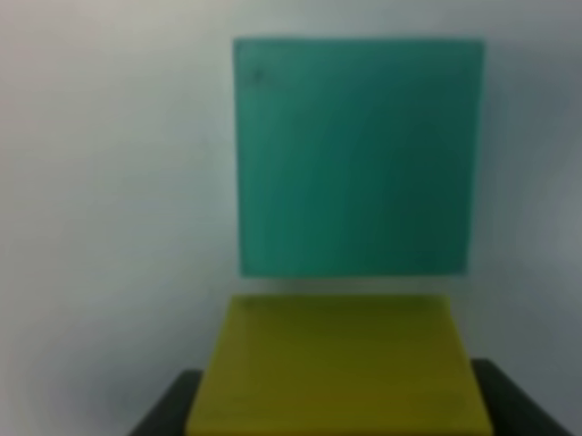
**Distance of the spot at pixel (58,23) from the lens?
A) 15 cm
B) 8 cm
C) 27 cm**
A

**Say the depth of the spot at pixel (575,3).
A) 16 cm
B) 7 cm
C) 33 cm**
A

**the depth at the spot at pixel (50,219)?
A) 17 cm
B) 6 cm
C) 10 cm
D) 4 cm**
A

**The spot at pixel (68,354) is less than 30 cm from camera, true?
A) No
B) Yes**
B

